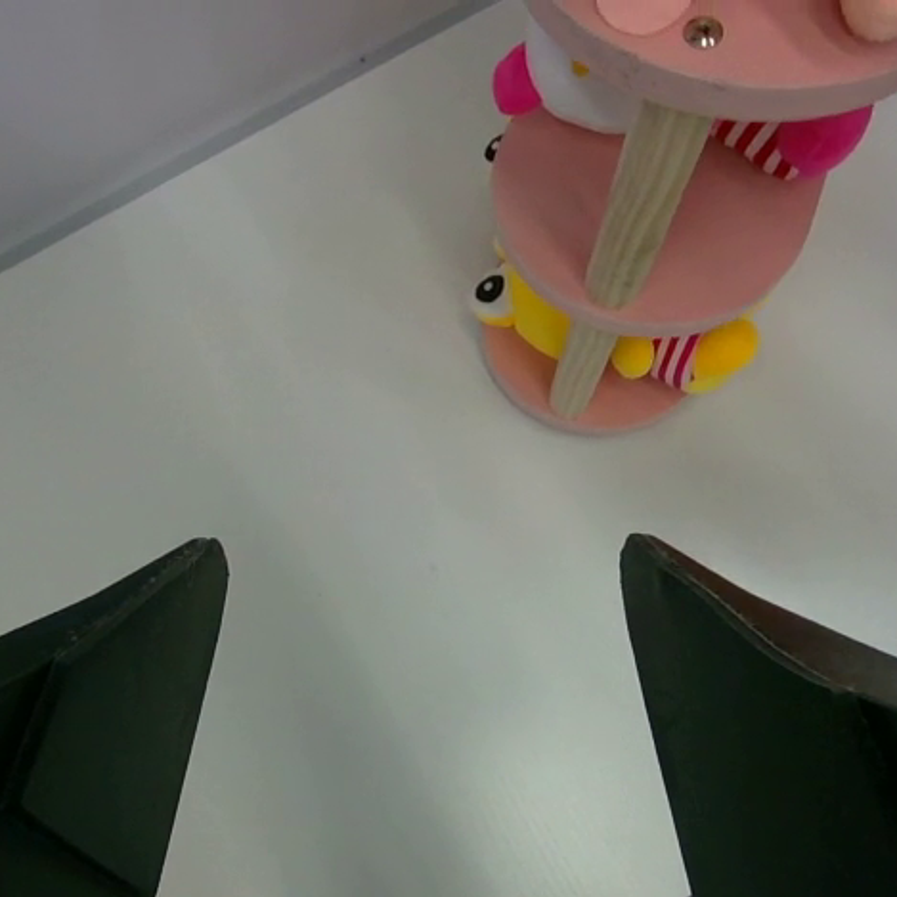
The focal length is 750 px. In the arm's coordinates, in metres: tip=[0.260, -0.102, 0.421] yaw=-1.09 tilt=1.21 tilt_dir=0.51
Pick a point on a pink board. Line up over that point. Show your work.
Pink board: at (743, 220)
Going straight down, the gripper lands at: (465, 675)
Error right in the picture ≈ 0.157 m
Error up in the picture ≈ 0.223 m
Picture right, in the arm's axes = (cos(yaw), sin(yaw)) = (cos(-1.09), sin(-1.09)) = (0.462, -0.887)
Picture up, in the arm's axes = (-sin(yaw), cos(yaw)) = (0.887, 0.462)
Move = error right * picture right + error up * picture up = 0.157 * (0.462, -0.887) + 0.223 * (0.887, 0.462) = (0.270, -0.036) m
Goal = tip + move = (0.260, -0.102) + (0.270, -0.036) = (0.530, -0.138) m
Distance to move = sqrt(0.270^2 + (-0.036)^2) = 0.272 m
Lined up before the move (within 0.02 m)? 0.272 >= 0.02, so no
